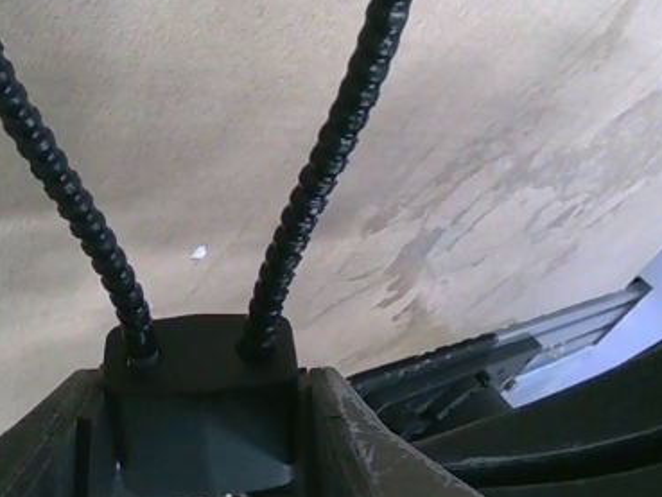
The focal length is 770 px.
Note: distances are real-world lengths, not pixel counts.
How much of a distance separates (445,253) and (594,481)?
0.573ft

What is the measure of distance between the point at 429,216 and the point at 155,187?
141 millimetres

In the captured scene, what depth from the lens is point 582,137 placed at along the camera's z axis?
0.340 metres

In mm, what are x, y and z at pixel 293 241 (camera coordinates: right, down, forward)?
(-6, -1, 118)

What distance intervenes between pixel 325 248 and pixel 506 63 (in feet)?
0.268

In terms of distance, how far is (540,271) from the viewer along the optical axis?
1.502ft

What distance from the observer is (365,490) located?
0.284 feet

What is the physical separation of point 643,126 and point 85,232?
1.087 ft

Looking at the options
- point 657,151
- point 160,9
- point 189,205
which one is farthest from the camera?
point 657,151

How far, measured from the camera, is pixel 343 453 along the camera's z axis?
0.327 feet

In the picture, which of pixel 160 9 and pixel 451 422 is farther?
pixel 451 422

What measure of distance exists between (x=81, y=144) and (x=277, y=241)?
57mm

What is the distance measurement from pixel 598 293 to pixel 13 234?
0.531 meters

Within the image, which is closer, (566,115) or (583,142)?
(566,115)

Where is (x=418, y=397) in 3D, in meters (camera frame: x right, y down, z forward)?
(0.047, 0.083, 0.436)

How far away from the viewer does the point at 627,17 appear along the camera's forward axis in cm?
28.1

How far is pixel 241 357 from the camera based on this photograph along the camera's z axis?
0.130 metres

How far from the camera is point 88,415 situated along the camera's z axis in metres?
0.111

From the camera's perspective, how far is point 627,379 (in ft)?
0.602

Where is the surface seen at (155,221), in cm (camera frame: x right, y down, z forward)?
(-4.4, -0.7, 18.8)

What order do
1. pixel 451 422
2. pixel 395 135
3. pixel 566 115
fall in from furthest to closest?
1. pixel 451 422
2. pixel 566 115
3. pixel 395 135

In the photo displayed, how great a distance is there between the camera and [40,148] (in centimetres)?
10.3

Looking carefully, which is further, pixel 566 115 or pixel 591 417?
pixel 566 115
